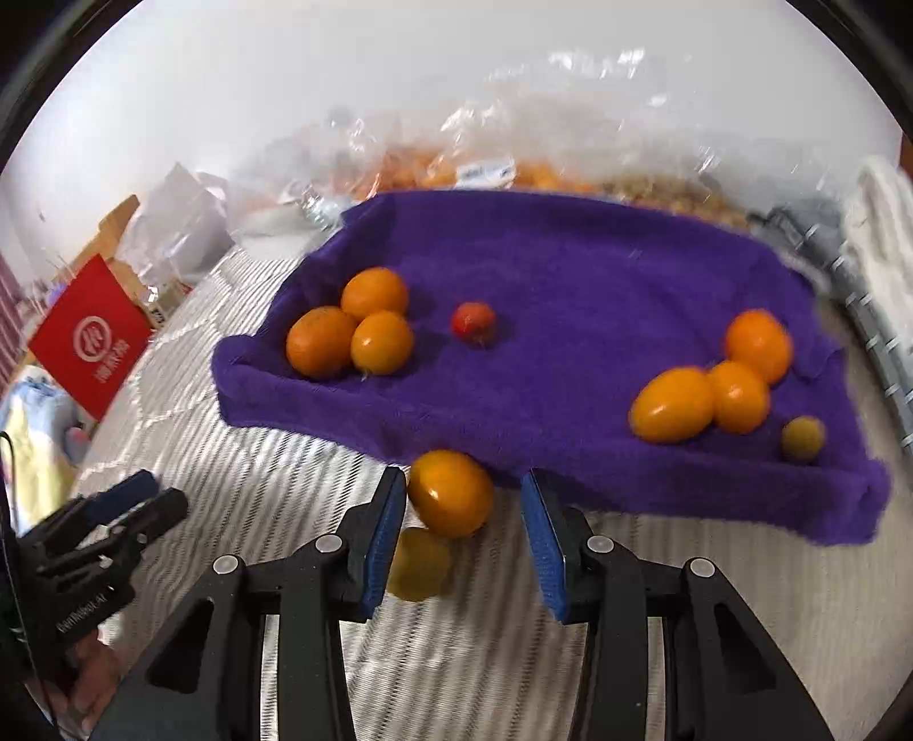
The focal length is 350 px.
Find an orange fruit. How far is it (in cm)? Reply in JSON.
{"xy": [451, 493], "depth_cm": 11.3}
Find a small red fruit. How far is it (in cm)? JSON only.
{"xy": [472, 321], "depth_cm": 17.5}
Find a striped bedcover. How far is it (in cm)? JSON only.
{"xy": [257, 484], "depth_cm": 15.6}
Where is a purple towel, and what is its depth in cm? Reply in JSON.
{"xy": [570, 297], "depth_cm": 20.4}
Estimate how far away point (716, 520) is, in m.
0.118
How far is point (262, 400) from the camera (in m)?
0.152
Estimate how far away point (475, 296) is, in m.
0.211
